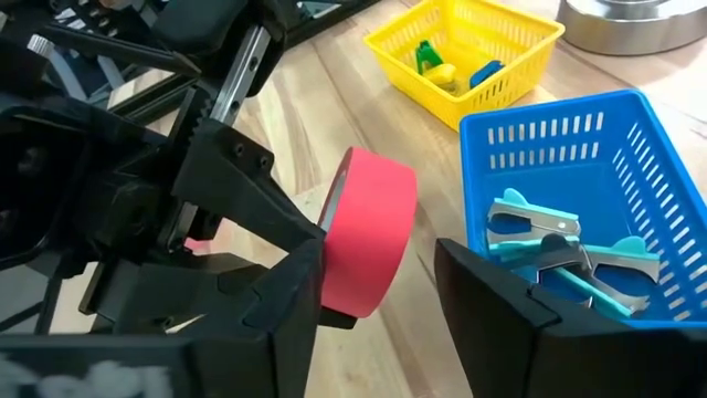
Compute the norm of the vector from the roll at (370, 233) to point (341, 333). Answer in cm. About 17.5 cm.
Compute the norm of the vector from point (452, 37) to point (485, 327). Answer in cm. About 39.5 cm.
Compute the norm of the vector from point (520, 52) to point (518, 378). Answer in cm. About 33.7 cm.
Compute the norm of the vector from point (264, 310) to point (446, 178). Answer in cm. About 26.5 cm.
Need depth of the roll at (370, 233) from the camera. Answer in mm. 109 mm from the camera.
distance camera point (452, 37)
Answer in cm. The camera is 40.1 cm from point (452, 37).
